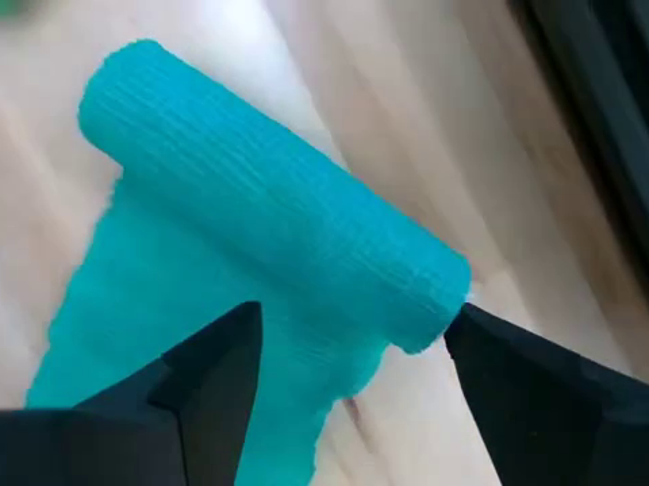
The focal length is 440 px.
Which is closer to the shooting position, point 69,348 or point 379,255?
point 379,255

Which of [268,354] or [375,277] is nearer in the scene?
[375,277]

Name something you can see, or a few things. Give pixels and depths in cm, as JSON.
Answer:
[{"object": "short roll", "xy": [271, 203], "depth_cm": 9.4}]

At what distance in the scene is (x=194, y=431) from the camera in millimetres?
64

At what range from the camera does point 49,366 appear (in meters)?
0.148

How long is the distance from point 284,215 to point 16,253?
0.109m

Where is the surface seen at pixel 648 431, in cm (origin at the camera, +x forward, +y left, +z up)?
(5.0, -3.7, -2.2)

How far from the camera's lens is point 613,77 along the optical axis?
9.9 cm

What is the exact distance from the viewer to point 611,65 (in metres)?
0.099

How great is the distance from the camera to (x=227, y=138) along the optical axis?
94 millimetres

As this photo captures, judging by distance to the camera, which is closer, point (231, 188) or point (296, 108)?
point (231, 188)

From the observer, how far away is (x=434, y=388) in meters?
0.129

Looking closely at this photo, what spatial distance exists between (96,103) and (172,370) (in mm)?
62

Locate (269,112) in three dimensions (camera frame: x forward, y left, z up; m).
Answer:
(0.123, 0.015, 0.037)

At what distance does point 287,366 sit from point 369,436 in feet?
0.118

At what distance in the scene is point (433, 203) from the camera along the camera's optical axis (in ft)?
0.393

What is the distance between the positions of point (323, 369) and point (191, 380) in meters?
0.063

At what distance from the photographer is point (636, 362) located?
0.117m
